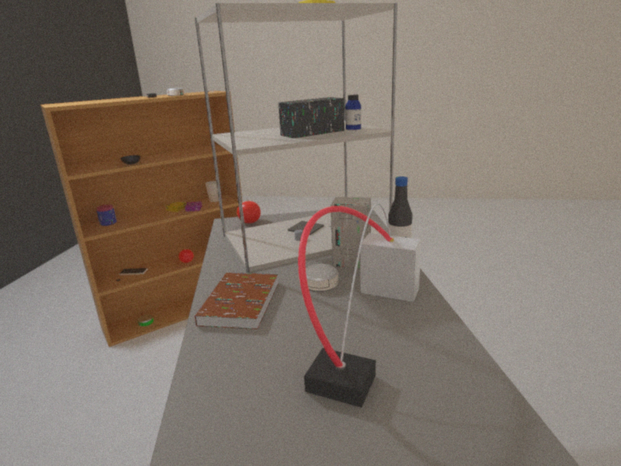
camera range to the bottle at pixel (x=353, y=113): 118.7 cm
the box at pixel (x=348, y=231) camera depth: 108.2 cm
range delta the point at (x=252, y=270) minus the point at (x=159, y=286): -151.0 cm
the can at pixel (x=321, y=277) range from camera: 100.1 cm
